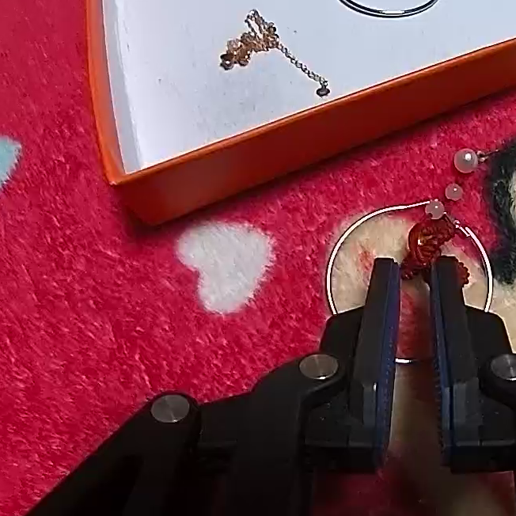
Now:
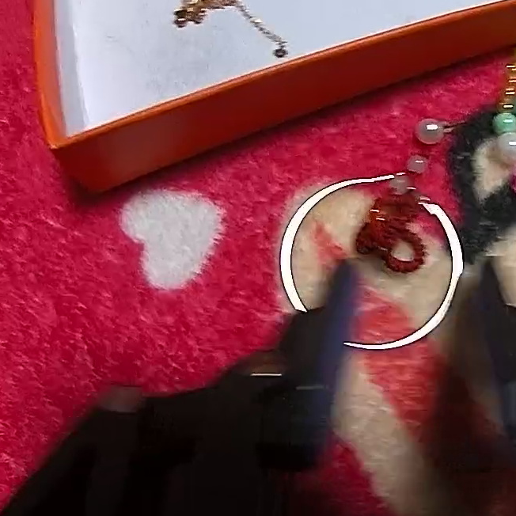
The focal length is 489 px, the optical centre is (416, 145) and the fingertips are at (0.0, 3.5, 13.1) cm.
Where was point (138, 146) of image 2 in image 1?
[193, 182]
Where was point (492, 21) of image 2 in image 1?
out of view
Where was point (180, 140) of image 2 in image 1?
[232, 175]
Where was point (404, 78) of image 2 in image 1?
[441, 112]
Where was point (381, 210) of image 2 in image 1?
[420, 235]
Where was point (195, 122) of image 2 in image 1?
[247, 159]
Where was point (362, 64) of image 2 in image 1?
[400, 100]
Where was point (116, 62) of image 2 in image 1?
[167, 103]
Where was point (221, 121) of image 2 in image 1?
[270, 157]
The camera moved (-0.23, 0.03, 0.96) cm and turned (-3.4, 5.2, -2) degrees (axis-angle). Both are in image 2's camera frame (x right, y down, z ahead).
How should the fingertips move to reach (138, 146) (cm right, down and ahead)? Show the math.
Match in image 1: (193, 182)
Lens distortion: too large to triangulate
Depth by eye ≈ 11.3 cm
Right of the camera ≈ -7.3 cm
Down from the camera ≈ 0.0 cm
Offset = (right, down, depth) − fingertips = (-7.3, 0.0, 11.3) − (0.0, 3.5, 13.1) = (-7.3, -3.5, -1.8) cm
Between the fingers? no
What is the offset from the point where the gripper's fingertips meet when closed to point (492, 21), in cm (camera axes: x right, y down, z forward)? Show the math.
Match in image 1: out of view, so can't triangulate
Depth by eye ≈ 15.2 cm
Right of the camera ≈ 2.5 cm
Down from the camera ≈ -4.0 cm
Offset = (right, down, depth) − fingertips = (2.5, -4.0, 15.2) − (0.0, 3.5, 13.1) = (2.5, -7.5, 2.1) cm
Between the fingers? no
